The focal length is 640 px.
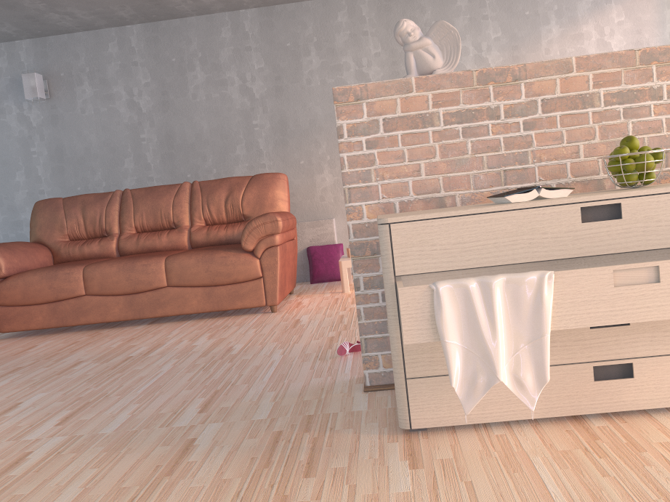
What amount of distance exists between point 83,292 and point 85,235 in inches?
33.7

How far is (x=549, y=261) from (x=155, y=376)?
179 centimetres

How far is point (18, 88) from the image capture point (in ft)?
19.6

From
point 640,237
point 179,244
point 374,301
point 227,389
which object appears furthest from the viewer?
point 179,244

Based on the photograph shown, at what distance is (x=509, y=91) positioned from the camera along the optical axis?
2141 millimetres

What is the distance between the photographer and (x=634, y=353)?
173cm

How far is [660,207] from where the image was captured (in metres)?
1.70

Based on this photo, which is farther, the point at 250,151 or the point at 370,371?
the point at 250,151

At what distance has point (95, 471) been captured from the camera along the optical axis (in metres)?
1.80

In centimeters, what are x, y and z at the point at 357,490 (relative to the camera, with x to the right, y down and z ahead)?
(5, 56, 149)

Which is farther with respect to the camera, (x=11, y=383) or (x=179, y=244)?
(x=179, y=244)

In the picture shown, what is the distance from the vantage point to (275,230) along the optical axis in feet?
13.6

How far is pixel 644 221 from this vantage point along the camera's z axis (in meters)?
1.70

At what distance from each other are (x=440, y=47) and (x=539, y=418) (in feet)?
4.11

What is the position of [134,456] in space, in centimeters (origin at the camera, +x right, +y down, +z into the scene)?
(-59, 60, 188)

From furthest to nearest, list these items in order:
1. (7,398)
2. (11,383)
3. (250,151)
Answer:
(250,151) > (11,383) > (7,398)

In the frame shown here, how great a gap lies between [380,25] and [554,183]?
3.98m

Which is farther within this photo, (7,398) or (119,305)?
(119,305)

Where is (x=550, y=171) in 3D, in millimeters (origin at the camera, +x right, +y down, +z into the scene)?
(719, -267, 2152)

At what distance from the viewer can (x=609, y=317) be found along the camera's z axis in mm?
1522

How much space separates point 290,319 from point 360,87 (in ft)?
6.62

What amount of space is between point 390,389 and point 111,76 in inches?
188

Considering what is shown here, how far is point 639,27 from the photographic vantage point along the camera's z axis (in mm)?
5559
